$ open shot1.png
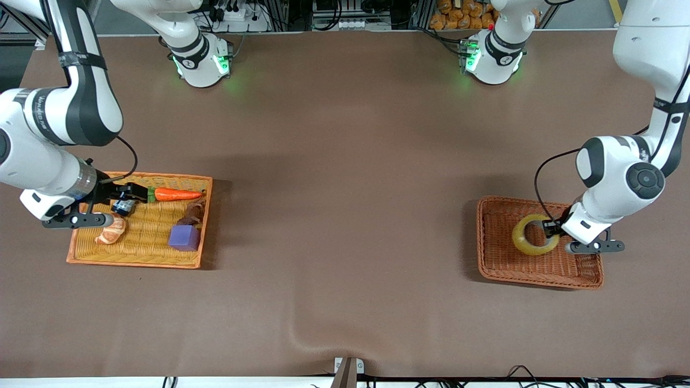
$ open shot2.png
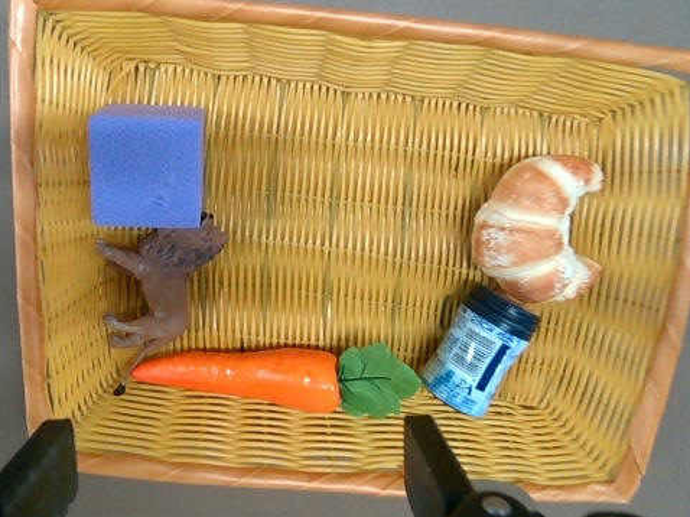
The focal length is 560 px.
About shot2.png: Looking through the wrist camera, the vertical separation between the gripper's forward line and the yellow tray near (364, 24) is 0.146 m up.
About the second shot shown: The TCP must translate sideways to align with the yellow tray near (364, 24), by 0.056 m to the right.
